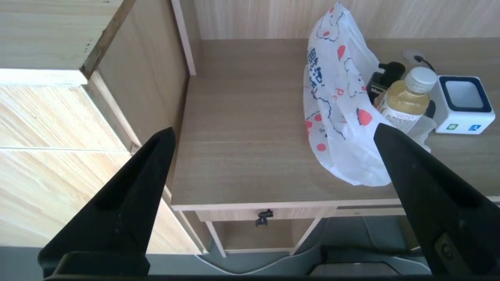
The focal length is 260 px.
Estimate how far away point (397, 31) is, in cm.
69.1
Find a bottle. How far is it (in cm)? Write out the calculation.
Pixel: (405, 101)
Opposite edges: (395, 82), (426, 109)
Span in pixels = √((426 − 395)² + (109 − 82)²) = 41 px
True span ≈ 6.2 cm
Depth = focal length × true span / span in pixels = 260 × 6.2 / 41 = 39.3 cm
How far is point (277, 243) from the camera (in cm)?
98.3
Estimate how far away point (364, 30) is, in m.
0.688
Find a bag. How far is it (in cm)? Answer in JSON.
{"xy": [344, 118], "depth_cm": 43.3}
